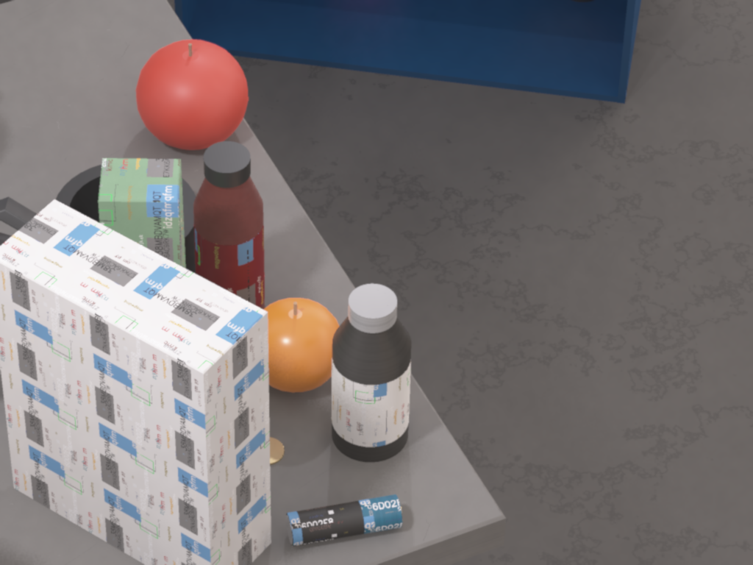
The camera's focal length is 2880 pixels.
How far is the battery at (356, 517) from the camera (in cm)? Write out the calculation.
True size ≈ 7.2 cm
Opposite edges: (288, 529), (401, 510)
Size in the image = √((401 − 288)² + (529 − 510)²) = 115 px
Depth = focal length × true size ÷ size in the image = 2880 × 7.2 ÷ 115 = 180.3 cm
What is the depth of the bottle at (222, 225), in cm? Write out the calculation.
True size ≈ 4.5 cm
Opposite edges: (194, 226), (263, 225)
Size in the image = √((263 − 194)² + (226 − 225)²) = 69 px
Depth = focal length × true size ÷ size in the image = 2880 × 4.5 ÷ 69 = 187.8 cm
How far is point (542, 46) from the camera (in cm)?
336.0
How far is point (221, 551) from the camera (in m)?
1.733
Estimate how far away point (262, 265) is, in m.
1.894
